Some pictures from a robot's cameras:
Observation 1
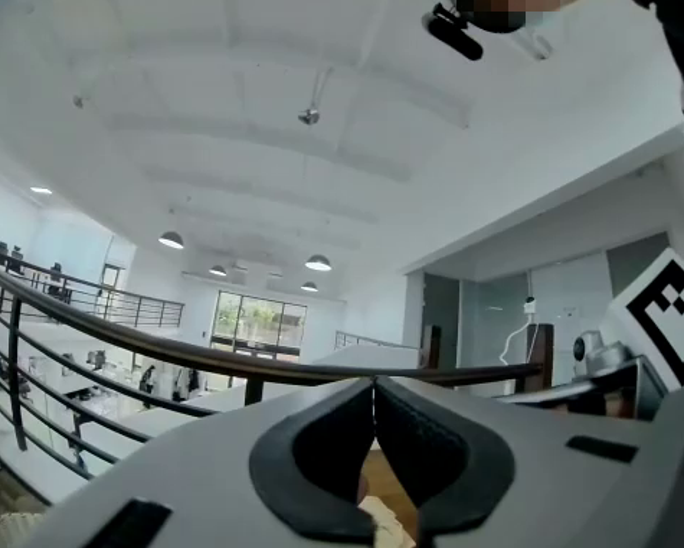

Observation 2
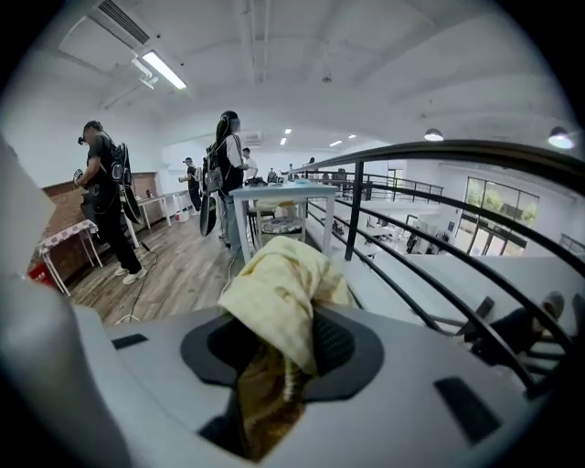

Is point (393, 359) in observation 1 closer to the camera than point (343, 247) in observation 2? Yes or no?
No.
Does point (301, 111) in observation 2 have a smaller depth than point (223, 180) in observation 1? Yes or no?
Yes.
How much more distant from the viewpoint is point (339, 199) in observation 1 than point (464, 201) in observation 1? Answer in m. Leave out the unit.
2.24
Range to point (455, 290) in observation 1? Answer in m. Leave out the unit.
3.89
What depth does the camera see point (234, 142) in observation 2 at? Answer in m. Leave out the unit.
1.05
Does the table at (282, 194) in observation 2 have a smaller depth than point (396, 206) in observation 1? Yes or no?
Yes.
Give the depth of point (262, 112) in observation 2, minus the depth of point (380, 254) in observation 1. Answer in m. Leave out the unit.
-1.66
